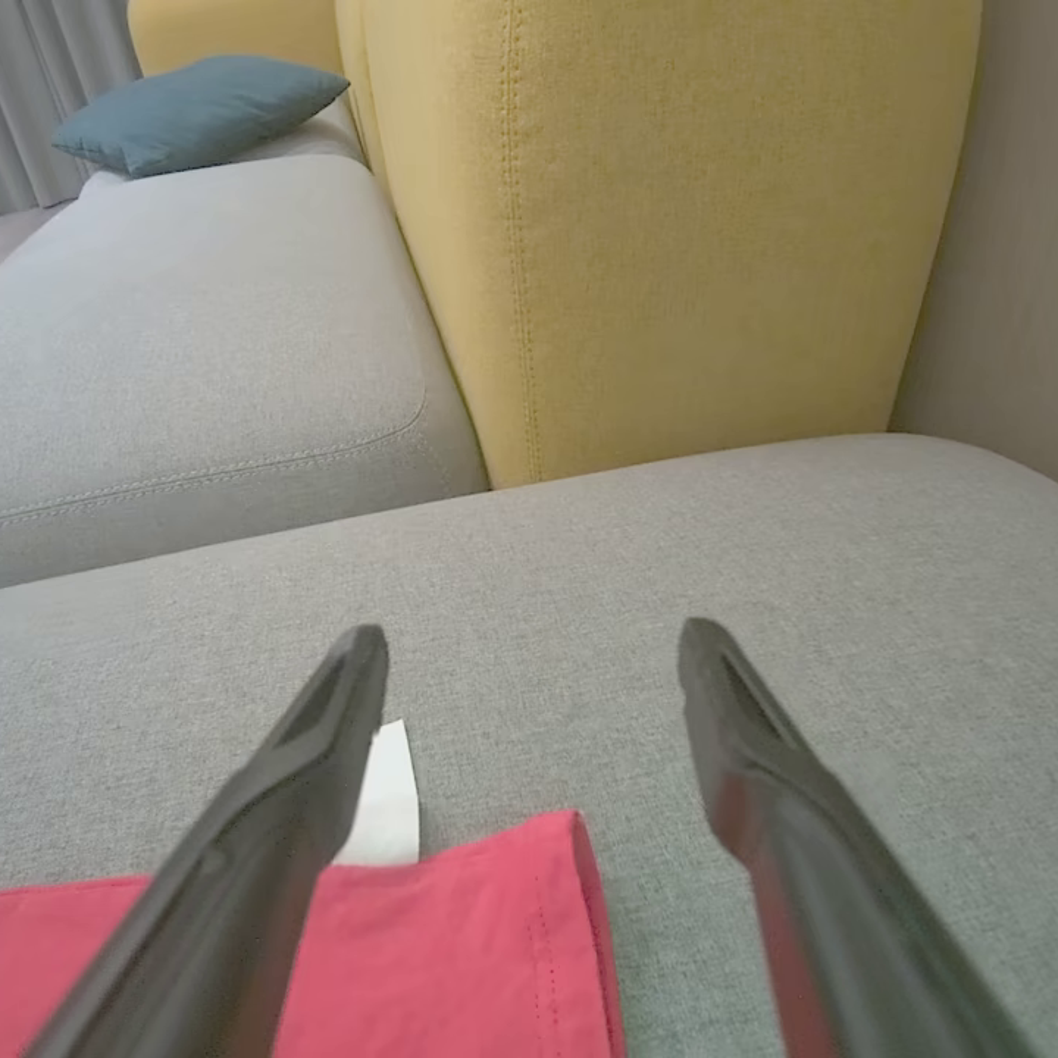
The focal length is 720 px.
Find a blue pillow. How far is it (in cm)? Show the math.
Pixel: (172, 122)
Edges: (76, 155), (329, 72)
Apparent span = sqrt((329 - 76)**2 + (155 - 72)**2) = 266 px
Physical span ~ 51.5 cm
Distance from the camera = focal length * physical span / apparent span = 720 * 51.5 / 266 = 139.4 cm
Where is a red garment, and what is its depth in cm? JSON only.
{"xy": [453, 964], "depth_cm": 18.7}
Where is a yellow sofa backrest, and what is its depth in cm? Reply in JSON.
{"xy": [661, 163], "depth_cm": 38.8}
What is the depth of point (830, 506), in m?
0.361
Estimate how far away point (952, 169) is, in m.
0.428
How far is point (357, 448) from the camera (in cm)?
53.0
